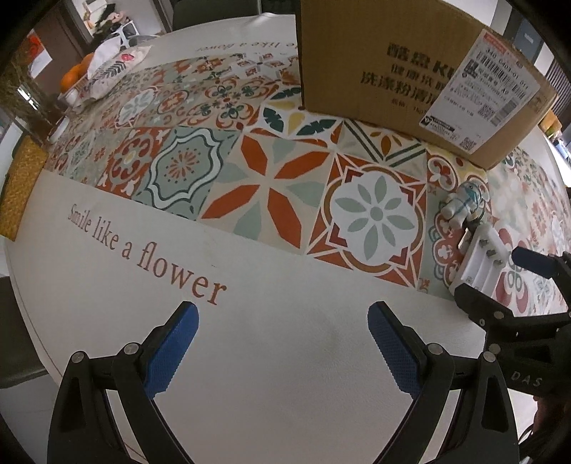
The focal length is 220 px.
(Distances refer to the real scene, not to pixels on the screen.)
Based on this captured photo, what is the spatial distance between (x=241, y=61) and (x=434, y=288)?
1.247 ft

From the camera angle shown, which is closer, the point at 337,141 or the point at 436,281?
the point at 436,281

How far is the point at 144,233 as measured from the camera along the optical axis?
6.87 inches

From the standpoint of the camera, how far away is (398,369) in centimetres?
7.2

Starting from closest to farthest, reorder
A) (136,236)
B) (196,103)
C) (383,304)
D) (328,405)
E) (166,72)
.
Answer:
1. (383,304)
2. (328,405)
3. (136,236)
4. (196,103)
5. (166,72)

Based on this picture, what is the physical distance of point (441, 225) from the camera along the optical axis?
154 mm

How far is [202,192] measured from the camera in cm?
18.0

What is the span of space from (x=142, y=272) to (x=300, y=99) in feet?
0.779

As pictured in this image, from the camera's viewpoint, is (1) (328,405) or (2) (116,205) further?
(2) (116,205)

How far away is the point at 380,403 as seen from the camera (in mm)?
120

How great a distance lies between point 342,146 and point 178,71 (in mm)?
328

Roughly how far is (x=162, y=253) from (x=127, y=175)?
12.2 cm

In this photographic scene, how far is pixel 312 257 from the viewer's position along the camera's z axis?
0.513 feet

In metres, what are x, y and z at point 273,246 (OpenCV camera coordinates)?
(-0.007, 0.003, 0.161)

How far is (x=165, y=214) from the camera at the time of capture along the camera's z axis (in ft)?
0.582

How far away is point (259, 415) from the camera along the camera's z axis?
12.6 cm

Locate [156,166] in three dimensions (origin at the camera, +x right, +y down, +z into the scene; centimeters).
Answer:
(-13.6, -8.1, 19.6)
